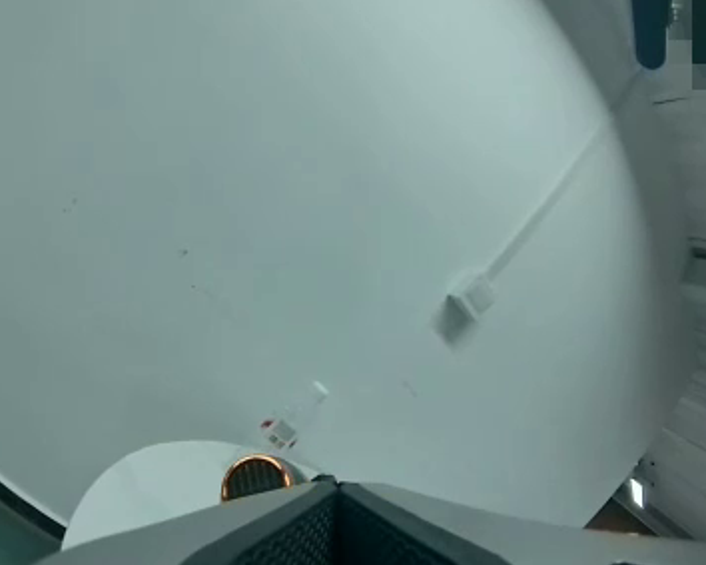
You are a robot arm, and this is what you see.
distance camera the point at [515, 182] roughly 72.0 centimetres
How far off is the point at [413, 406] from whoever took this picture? roughly 71.8 centimetres
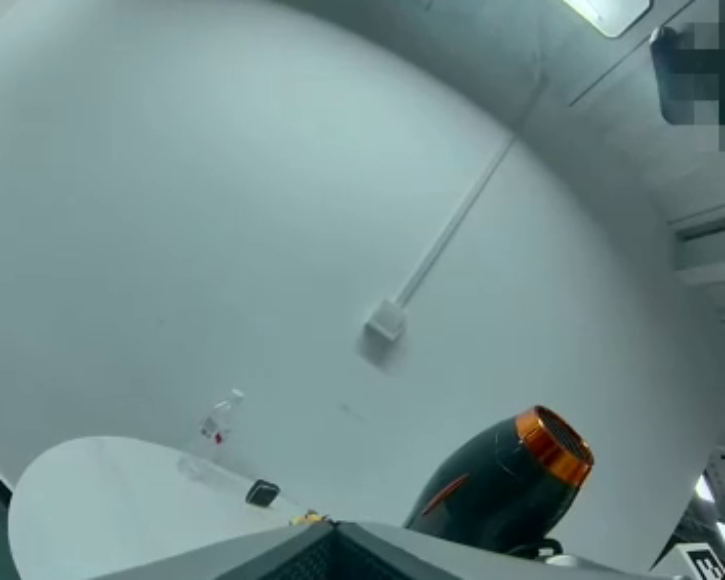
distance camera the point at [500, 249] roughly 98.1 centimetres
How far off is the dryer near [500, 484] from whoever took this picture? roughly 14.9 centimetres
